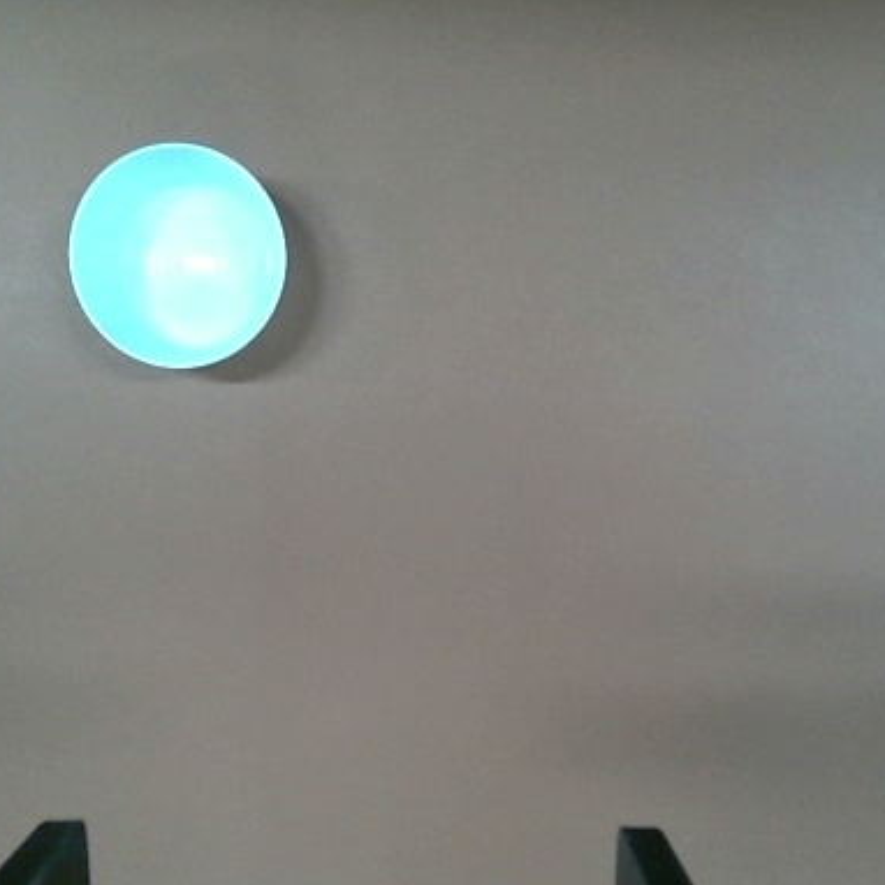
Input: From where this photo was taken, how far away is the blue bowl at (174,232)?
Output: The camera is 20.5 inches from the blue bowl at (174,232).
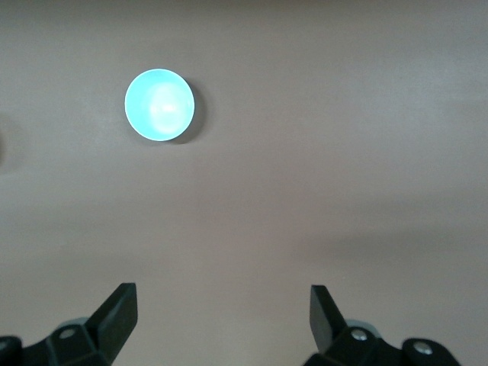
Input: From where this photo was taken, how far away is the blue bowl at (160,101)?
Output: The camera is 21.1 inches from the blue bowl at (160,101).
